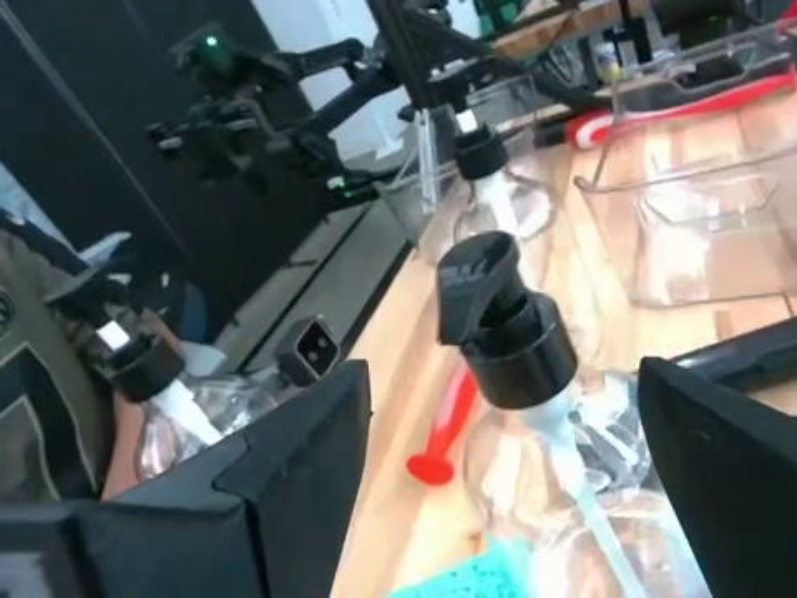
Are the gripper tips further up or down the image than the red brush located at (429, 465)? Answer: Up.
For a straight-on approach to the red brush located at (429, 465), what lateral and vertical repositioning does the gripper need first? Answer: 3.3 cm left and 16.1 cm down.
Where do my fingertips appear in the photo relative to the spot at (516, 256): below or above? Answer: Below.
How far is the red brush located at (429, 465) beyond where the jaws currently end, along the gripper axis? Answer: 18.2 cm.
